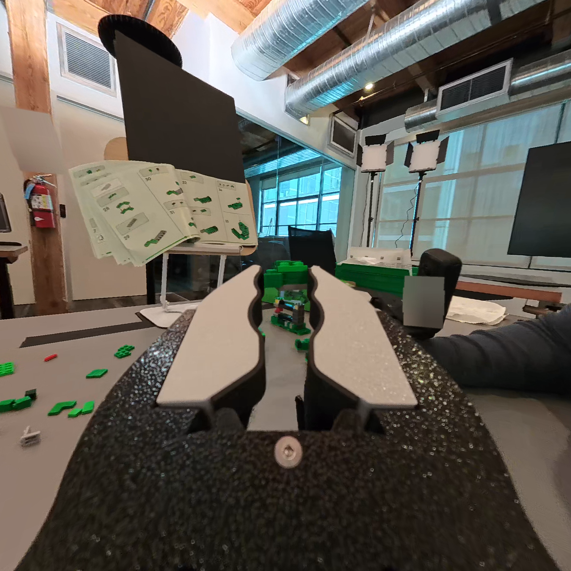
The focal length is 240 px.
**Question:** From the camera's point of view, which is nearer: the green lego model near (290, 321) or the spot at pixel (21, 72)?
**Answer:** green lego model near (290, 321)

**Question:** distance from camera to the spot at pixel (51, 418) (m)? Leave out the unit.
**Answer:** 0.23

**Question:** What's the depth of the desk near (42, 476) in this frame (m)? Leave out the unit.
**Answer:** 0.17

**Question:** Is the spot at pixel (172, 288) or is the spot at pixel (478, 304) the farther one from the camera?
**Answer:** spot at pixel (172, 288)

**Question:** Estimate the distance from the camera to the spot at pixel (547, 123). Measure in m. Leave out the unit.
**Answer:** 3.03

